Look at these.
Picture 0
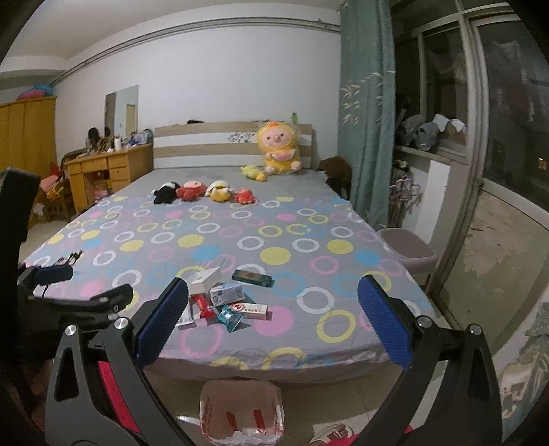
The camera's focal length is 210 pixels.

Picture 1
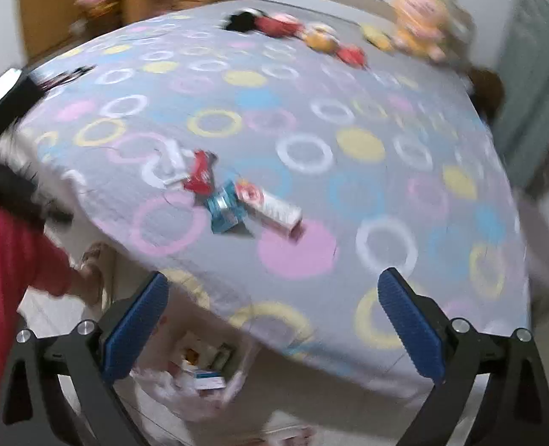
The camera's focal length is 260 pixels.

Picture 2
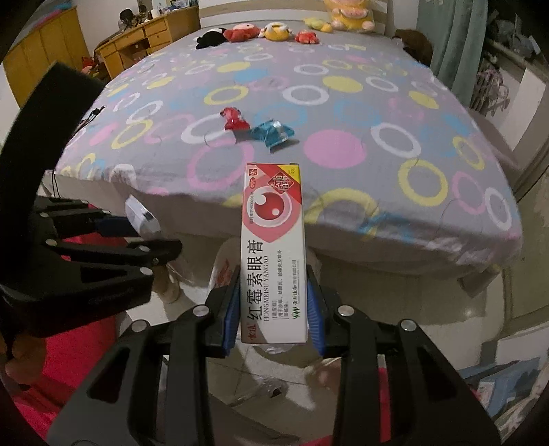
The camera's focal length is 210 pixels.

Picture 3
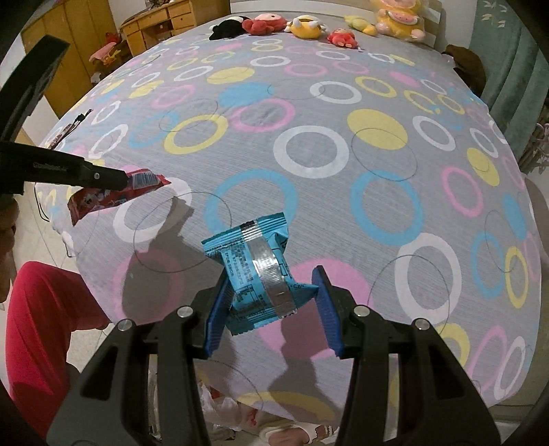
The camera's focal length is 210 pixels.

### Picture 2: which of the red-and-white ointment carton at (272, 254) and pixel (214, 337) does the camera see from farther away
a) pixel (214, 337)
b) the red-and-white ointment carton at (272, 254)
b

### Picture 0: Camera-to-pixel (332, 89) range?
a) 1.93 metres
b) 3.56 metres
a

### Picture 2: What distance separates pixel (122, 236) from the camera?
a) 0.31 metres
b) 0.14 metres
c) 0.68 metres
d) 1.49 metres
b

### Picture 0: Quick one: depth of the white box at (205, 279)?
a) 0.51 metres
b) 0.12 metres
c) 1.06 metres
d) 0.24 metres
a

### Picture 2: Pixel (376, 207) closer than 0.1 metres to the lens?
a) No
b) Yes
a

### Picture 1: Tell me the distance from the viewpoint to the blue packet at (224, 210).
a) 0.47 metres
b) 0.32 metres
b

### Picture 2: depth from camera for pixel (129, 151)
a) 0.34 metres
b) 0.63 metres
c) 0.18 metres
a

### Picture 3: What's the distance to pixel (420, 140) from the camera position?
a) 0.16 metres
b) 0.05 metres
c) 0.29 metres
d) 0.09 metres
c

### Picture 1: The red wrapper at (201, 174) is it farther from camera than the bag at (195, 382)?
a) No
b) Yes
a

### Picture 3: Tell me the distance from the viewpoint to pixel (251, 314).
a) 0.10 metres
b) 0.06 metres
a

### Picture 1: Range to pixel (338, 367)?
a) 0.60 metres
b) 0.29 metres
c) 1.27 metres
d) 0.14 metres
b

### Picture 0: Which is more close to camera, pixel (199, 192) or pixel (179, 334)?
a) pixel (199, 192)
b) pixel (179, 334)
b

